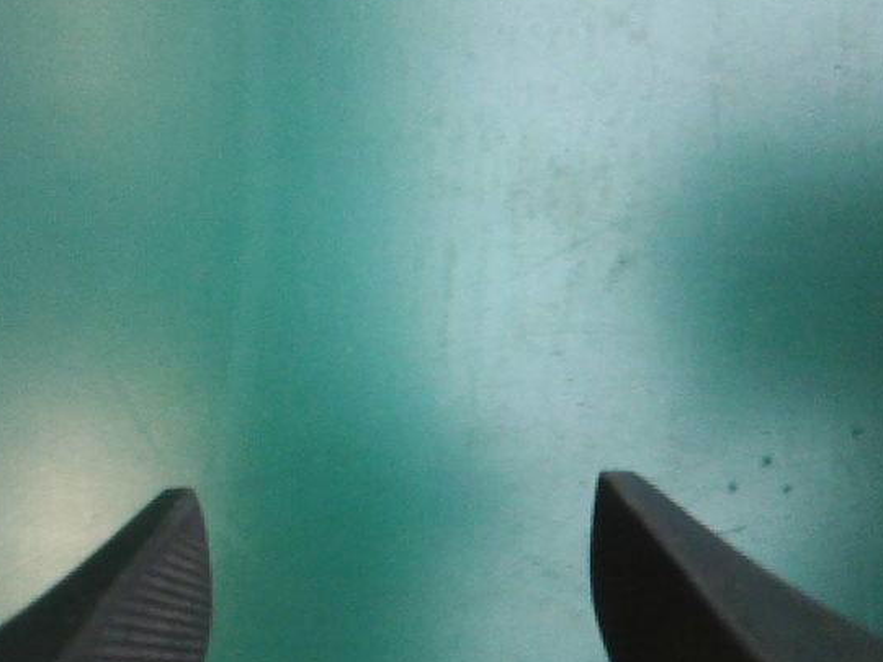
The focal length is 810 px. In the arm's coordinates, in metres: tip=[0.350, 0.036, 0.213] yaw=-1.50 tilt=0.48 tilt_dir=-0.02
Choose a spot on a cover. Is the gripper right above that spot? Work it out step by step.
Cover: pixel (412, 221)
Spot straight below the gripper: (375, 474)
Offset right in the picture: about 0.015 m
Offset up in the picture: about 0.083 m
Picture right, in the arm's axes = (cos(yaw), sin(yaw)) = (cos(-1.50), sin(-1.50)) = (0.071, -0.997)
Picture up, in the arm's axes = (-sin(yaw), cos(yaw)) = (0.997, 0.071)
Move = offset right * picture right + offset up * picture up = 0.015 * (0.071, -0.997) + 0.083 * (0.997, 0.071) = (0.084, -0.009) m
Target = tip + move = (0.350, 0.036) + (0.084, -0.009) = (0.434, 0.027) m
Length of the move = sqrt(0.084^2 + (-0.009)^2) = 0.084 m
Lined up (within 0.02 m)? 0.084 >= 0.02, so no
